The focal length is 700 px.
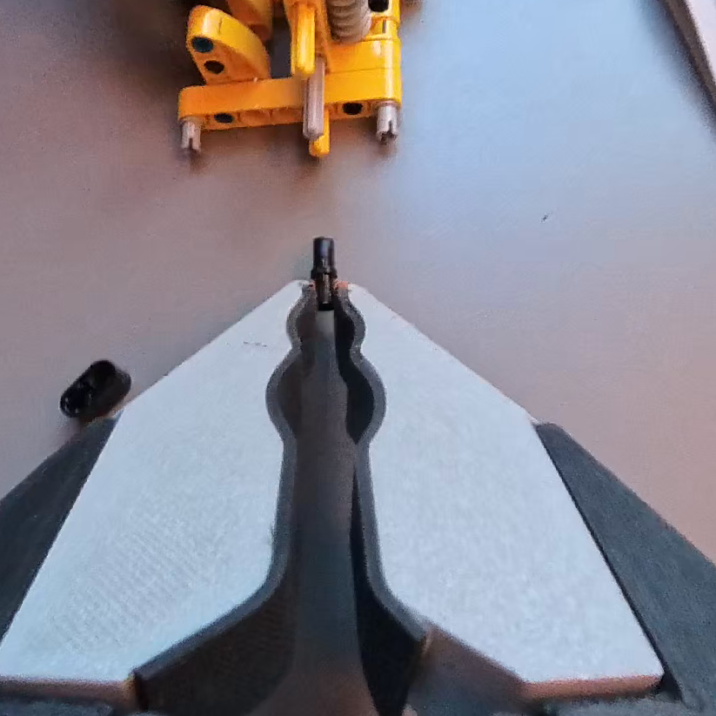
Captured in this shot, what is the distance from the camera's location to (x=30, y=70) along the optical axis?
0.620 ft

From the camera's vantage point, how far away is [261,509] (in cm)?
8.1

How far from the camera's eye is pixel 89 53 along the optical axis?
7.41 inches

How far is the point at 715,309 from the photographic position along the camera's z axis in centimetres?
15.1

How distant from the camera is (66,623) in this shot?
2.66 inches

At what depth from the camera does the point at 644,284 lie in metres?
0.154

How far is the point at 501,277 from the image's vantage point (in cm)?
15.8
